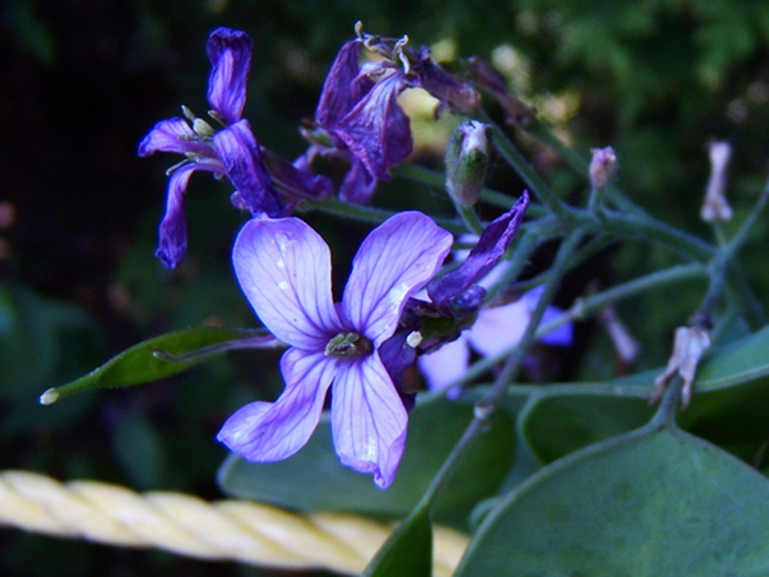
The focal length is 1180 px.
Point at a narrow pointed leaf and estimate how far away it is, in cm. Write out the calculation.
Location: (152, 363)
Edges: (46, 394), (264, 331)
Size in pixels = sqrt((264 - 46)^2 + (394 - 331)^2) = 227 px
True size ≈ 2.2 cm
Distance = focal length * true size / size in pixels = 1180 * 2.2 / 227 = 11.4 cm
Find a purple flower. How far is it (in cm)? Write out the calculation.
Location: (332, 337)
Edges: (293, 453), (372, 231)
Size in pixels = sqrt((372 - 293)^2 + (453 - 231)^2) = 236 px
True size ≈ 2.2 cm
Distance = focal length * true size / size in pixels = 1180 * 2.2 / 236 = 11.0 cm
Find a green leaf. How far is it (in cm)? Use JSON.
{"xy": [640, 561], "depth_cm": 11.8}
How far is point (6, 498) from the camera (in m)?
0.163
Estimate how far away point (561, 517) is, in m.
0.118
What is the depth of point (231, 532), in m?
0.150
